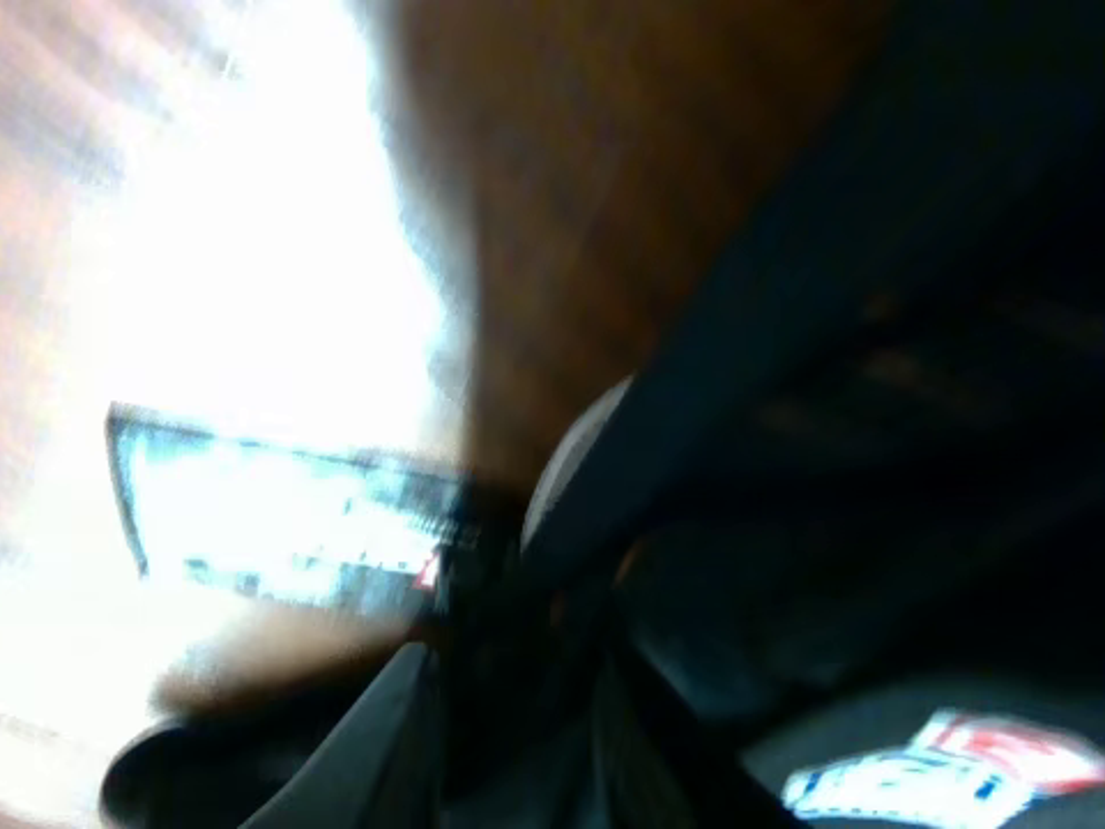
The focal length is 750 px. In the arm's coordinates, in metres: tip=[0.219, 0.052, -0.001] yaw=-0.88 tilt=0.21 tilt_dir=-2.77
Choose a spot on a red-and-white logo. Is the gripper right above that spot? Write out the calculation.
Red-and-white logo: pixel (1032, 751)
Spot straight below the gripper: (510, 680)
Error right in the image ≈ 0.067 m
Error up in the image ≈ -0.006 m
Image right, in the arm's axes = (cos(yaw), sin(yaw)) = (cos(-0.88), sin(-0.88)) = (0.637, -0.771)
Image up, in the arm's axes = (-sin(yaw), cos(yaw)) = (0.771, 0.637)
Move = error right · image right + error up · image up = 0.067 · (0.637, -0.771) + (-0.006) · (0.771, 0.637) = (0.038, -0.055) m
New position = tip + move = (0.219, 0.052) + (0.038, -0.055) = (0.257, -0.003) m
Length of the move = √(0.038² + (-0.055)²) = 0.067 m
Lined up (within 0.02 m)? 0.067 ≥ 0.02, so no
